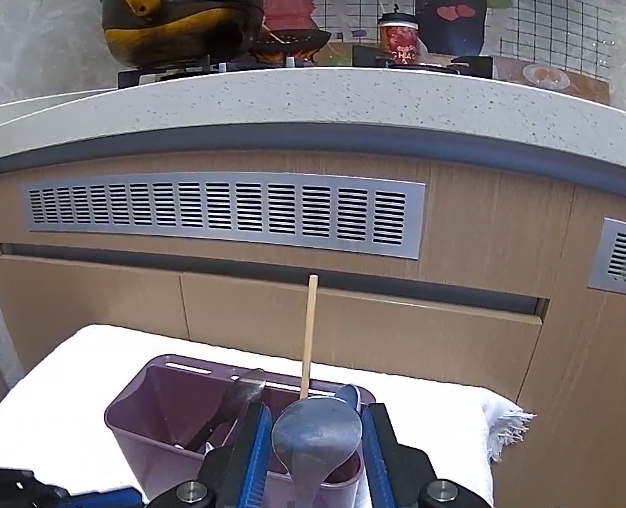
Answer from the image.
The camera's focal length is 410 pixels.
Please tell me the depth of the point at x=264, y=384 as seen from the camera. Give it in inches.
11.6 inches

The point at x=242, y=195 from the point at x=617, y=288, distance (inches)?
16.9 inches

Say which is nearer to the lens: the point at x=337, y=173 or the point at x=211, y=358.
the point at x=337, y=173

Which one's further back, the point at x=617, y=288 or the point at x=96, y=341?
the point at x=96, y=341

